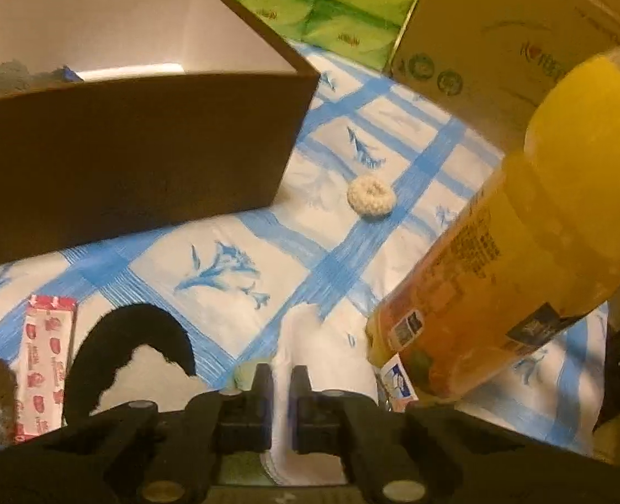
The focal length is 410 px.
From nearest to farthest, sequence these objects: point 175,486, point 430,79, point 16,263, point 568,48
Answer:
point 175,486 < point 16,263 < point 568,48 < point 430,79

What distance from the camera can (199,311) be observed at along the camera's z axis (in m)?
0.239

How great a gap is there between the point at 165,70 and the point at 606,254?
17.07 inches

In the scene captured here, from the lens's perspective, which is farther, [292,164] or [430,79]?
[430,79]

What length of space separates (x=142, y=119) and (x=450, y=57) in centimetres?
48.1

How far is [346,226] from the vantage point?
0.329 metres

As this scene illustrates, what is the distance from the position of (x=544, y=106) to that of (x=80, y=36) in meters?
0.404

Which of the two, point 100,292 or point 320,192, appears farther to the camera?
point 320,192

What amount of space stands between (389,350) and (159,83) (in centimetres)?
19.5

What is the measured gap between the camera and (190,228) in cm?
27.5

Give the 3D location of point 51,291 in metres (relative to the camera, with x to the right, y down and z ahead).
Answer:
(-0.154, 0.022, 0.210)

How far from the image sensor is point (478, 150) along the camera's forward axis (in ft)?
1.677

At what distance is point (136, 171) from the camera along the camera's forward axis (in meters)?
0.217

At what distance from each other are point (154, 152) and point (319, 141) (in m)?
0.212

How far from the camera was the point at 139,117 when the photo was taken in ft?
0.623

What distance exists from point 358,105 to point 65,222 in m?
0.371

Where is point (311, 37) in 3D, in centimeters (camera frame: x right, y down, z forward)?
(0.6, -32.5, 56.4)

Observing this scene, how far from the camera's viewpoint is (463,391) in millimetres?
226

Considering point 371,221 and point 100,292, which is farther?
point 371,221

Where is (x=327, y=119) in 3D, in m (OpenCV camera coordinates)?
(0.019, -0.143, 0.430)

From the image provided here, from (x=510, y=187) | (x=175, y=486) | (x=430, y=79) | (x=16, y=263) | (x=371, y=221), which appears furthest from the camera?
(x=430, y=79)

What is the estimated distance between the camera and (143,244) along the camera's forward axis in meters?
0.254

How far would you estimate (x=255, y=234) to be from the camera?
0.292 meters
